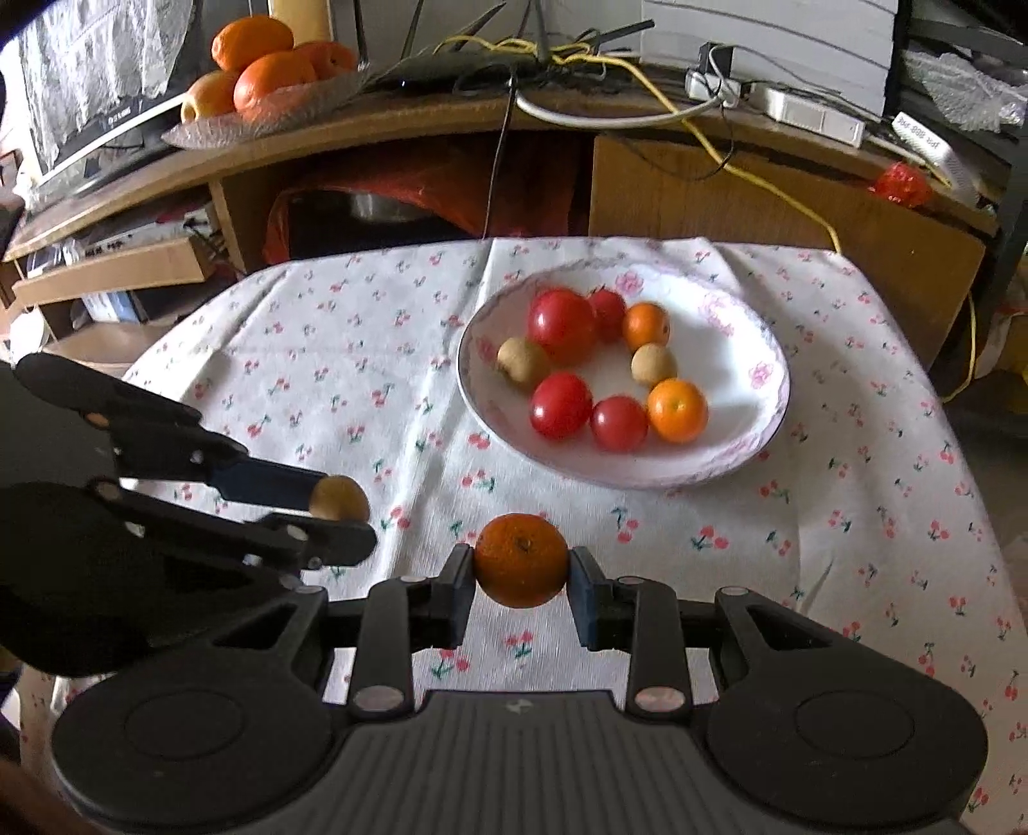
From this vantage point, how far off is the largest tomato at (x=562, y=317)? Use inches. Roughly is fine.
It's 10 inches away.
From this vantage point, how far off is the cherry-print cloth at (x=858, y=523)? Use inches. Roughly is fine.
It's 8 inches away.
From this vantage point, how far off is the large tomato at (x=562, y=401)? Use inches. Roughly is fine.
It's 9 inches away.
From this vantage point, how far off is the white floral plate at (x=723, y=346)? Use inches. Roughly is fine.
It's 11 inches away.
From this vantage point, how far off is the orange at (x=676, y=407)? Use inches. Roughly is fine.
It's 9 inches away.
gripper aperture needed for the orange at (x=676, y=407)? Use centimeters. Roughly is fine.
Best guess: 3 centimeters.
